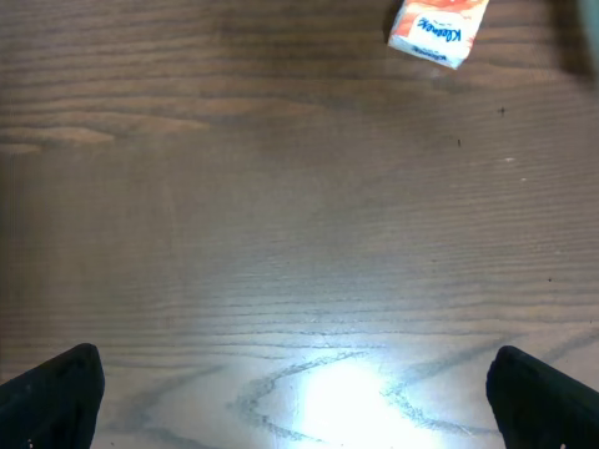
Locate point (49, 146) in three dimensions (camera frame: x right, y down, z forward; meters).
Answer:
(-0.198, -0.062, 0.315)

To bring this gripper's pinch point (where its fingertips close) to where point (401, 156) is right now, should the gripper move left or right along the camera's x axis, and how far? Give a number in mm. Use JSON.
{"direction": "right", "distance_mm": 78}

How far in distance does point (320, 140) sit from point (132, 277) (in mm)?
180

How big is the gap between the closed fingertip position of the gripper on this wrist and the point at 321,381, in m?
0.233

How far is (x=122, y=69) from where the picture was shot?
31.0 cm

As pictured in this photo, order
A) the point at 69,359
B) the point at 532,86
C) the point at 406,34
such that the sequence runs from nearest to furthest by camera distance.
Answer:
1. the point at 69,359
2. the point at 406,34
3. the point at 532,86

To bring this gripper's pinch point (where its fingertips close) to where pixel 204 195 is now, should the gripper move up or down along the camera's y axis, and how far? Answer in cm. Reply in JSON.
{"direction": "up", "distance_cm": 5.7}

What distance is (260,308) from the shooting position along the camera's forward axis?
1.020ft

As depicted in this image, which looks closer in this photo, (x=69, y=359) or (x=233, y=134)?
(x=69, y=359)

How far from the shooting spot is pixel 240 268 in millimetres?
311

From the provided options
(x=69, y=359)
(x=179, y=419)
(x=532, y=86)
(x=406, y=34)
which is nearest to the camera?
(x=69, y=359)

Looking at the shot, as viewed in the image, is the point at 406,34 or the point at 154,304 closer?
the point at 406,34

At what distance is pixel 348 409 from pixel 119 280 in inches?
8.07

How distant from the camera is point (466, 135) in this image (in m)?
0.300

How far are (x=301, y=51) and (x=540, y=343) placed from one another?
0.282 m

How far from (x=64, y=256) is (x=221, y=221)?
0.427ft

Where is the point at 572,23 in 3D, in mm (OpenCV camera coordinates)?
(197, -146, 294)

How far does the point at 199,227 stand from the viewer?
31.1 centimetres

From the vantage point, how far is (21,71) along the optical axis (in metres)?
0.314

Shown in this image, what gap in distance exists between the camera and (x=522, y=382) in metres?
0.082

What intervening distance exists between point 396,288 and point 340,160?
4.14 inches

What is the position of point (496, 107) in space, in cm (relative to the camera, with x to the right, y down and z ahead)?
(14.4, -8.6, 29.8)

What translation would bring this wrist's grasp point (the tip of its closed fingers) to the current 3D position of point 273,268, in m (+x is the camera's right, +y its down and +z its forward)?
(-0.017, 0.000, 0.214)

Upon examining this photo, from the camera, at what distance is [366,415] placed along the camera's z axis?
309 mm

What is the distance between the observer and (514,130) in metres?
0.298

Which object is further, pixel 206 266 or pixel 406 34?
pixel 206 266

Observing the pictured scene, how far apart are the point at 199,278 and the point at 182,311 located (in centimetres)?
2.9
